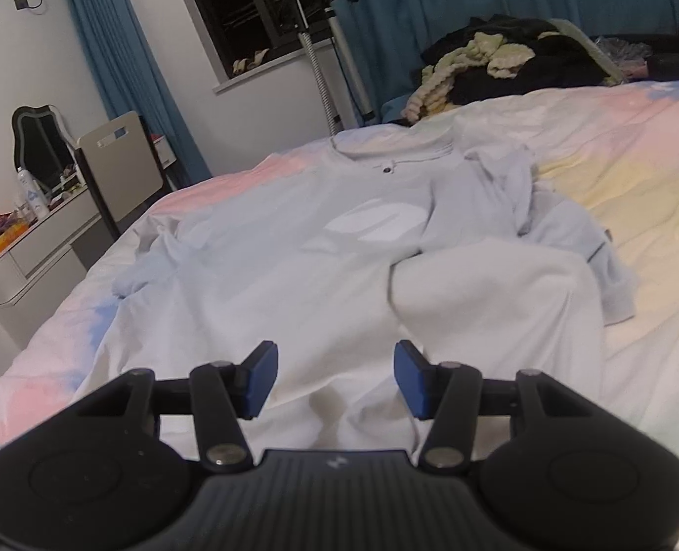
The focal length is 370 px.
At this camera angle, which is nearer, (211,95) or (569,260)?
(569,260)

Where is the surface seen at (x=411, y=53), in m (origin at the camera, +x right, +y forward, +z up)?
(0.304, 1.319, 0.924)

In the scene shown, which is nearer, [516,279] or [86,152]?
[516,279]

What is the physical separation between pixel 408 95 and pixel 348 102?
9.71 inches

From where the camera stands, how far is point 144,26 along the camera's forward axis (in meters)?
1.42

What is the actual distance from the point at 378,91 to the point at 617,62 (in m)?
1.00

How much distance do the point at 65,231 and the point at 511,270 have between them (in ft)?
4.81

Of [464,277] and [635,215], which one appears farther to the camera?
[635,215]

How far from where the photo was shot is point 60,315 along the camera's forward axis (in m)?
0.47

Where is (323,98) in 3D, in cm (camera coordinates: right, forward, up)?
(-5.3, 116.7, 61.1)

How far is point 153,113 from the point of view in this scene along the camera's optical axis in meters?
1.64

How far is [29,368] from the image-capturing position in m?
0.36

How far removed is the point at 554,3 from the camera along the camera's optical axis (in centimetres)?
99.6

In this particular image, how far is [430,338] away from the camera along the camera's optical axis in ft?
0.63

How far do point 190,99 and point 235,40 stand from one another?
1.296ft

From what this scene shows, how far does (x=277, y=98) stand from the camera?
1.60m

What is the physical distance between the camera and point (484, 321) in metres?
0.19

